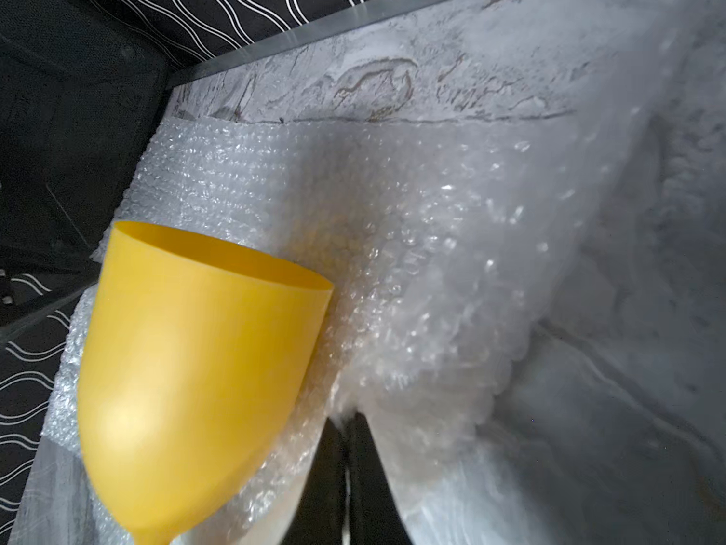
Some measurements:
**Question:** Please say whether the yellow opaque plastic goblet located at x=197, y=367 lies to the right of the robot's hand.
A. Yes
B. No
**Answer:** B.

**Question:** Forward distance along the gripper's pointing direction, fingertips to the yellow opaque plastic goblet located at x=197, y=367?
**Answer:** 1.0 cm

